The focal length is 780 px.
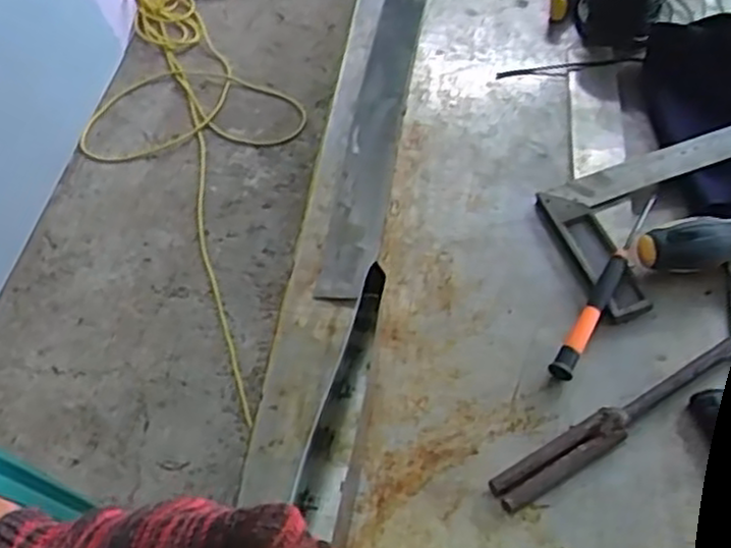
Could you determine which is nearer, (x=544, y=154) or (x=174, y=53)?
(x=544, y=154)

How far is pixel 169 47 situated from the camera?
6.240 ft

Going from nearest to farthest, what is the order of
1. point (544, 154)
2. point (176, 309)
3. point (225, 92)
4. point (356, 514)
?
point (356, 514) → point (544, 154) → point (176, 309) → point (225, 92)

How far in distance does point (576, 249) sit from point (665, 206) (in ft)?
0.243

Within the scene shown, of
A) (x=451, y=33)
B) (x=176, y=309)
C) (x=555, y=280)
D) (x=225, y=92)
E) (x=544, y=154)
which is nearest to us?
(x=555, y=280)

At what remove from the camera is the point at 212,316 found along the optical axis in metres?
1.417

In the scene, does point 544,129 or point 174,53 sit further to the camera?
point 174,53

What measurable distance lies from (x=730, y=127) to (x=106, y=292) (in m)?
1.199

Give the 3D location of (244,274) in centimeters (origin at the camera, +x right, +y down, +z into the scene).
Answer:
(-22.8, 0.1, 147.2)

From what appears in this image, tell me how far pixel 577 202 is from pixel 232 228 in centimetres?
108.2

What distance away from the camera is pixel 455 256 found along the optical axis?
0.532 m

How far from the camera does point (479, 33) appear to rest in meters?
0.678

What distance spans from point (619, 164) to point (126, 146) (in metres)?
1.319

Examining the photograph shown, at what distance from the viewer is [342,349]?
1.611 feet

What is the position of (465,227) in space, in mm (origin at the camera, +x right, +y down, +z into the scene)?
(70, -32, 546)

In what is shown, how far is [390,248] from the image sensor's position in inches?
21.10

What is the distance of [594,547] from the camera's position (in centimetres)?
41.3

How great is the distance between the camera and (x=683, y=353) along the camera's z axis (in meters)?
0.478

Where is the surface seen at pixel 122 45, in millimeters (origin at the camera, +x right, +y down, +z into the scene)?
(-540, -509, 1731)

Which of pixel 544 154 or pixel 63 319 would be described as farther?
pixel 63 319

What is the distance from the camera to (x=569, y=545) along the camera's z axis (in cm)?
41.4

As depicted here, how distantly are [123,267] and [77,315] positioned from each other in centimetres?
12.4

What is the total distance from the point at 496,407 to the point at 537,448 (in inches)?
1.34
